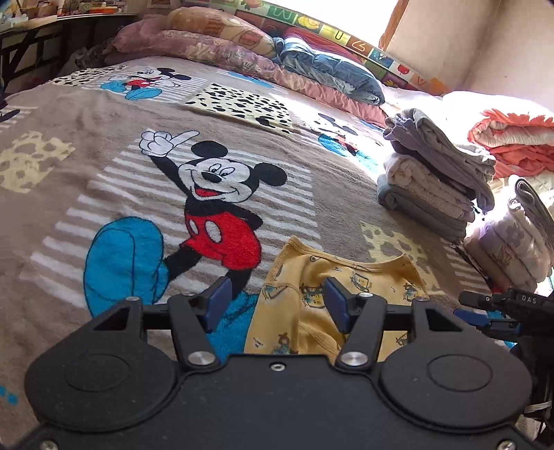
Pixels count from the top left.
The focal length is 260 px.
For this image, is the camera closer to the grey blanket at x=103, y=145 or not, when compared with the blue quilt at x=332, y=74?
yes
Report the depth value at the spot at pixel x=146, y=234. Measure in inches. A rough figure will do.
9
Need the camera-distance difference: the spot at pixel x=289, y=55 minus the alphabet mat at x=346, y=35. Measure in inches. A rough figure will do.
-10
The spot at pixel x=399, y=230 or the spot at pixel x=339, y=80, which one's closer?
spot at pixel x=399, y=230
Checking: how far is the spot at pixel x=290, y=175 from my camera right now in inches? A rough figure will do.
16
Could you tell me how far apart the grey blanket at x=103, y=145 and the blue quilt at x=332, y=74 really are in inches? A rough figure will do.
41
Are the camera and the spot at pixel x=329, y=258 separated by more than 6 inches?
yes
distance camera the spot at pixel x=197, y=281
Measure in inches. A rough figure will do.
8
